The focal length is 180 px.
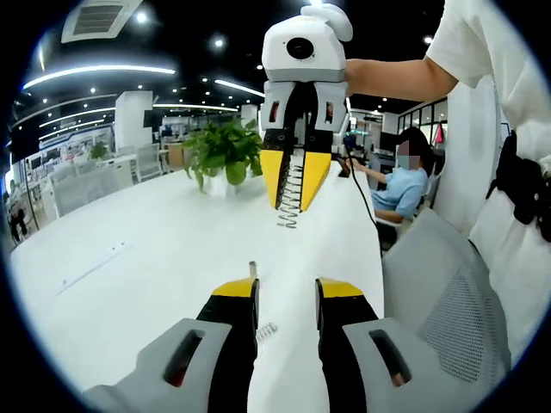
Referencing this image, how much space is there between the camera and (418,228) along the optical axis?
11.57 inches

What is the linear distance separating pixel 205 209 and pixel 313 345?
526 mm

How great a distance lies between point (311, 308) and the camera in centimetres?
25.8

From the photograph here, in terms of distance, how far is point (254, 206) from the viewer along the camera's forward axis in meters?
0.63

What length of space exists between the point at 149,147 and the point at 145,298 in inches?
121.05

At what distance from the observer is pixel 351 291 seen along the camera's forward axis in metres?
0.09

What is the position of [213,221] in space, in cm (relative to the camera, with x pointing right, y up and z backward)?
(-20.5, -5.9, -51.2)

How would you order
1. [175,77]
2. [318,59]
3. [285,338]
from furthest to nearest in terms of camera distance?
[175,77], [285,338], [318,59]

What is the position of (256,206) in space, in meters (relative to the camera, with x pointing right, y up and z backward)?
(-0.090, -0.018, -0.627)

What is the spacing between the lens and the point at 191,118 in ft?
17.42

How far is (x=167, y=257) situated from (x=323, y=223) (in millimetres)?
435

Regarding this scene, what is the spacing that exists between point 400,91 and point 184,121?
665.2 cm

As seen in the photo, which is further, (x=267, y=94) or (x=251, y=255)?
(x=251, y=255)

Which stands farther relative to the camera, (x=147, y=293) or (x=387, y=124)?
(x=387, y=124)

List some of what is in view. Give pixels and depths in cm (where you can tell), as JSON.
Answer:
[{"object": "loose spring", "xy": [269, 330], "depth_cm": 21.6}, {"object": "table", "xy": [129, 284]}]

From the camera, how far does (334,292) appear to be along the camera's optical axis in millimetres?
88

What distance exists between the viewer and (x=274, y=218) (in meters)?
0.55

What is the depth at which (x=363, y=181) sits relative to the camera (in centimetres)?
104.3
